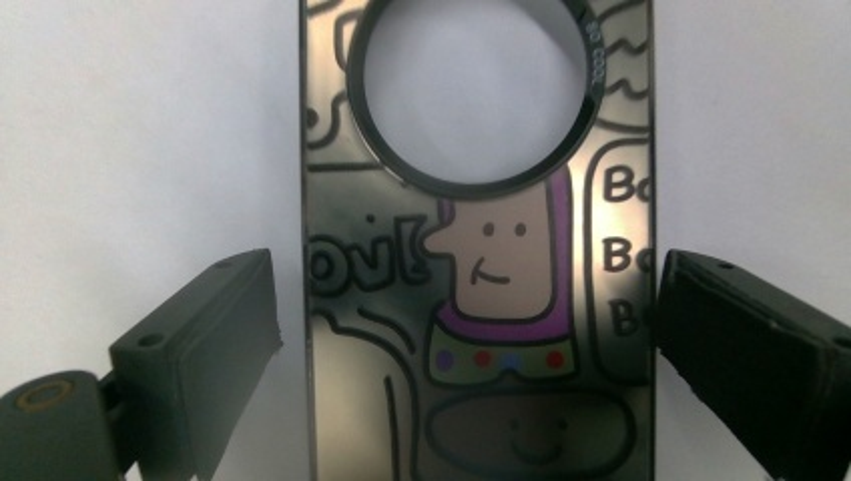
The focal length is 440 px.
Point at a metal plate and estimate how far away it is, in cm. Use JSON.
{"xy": [480, 281], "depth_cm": 9.6}
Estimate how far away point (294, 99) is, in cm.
10.9
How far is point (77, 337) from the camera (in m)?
0.12
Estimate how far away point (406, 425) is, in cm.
10.0
